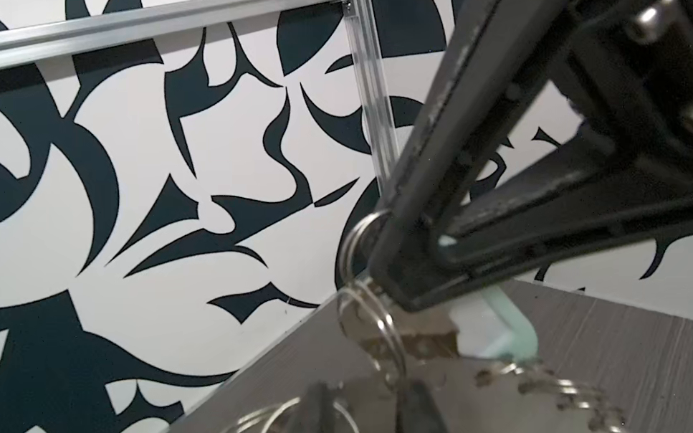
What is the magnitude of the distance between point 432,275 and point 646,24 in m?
0.059

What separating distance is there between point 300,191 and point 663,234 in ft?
2.125

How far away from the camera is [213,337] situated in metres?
0.648

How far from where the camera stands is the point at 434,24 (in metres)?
0.671

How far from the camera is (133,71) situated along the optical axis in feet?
1.759

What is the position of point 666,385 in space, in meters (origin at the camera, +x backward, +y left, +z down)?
(-0.465, -0.298, 0.143)

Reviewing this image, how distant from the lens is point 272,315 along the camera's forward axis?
0.708 m

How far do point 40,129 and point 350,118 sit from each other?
0.441 metres

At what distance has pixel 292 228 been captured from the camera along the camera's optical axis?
72.3 cm

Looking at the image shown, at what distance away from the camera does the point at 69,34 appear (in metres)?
0.461

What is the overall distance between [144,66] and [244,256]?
10.41 inches

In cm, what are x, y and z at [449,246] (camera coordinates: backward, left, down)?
(-10.4, -2.2, 0.5)

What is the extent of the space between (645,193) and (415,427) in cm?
6.1

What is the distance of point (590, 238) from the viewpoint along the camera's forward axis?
97 millimetres

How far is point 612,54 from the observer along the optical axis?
0.269ft

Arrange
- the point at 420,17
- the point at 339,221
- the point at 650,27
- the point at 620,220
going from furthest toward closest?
the point at 339,221 > the point at 420,17 > the point at 620,220 > the point at 650,27

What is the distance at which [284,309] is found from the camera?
72.2 cm

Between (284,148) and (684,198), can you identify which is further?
(284,148)

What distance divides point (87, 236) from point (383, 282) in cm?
51.4

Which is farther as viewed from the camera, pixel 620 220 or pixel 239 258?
pixel 239 258

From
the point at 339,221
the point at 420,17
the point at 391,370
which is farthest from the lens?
the point at 339,221

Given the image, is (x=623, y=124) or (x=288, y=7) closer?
(x=623, y=124)

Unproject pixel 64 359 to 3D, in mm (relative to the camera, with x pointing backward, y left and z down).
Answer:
(-532, 290, 133)
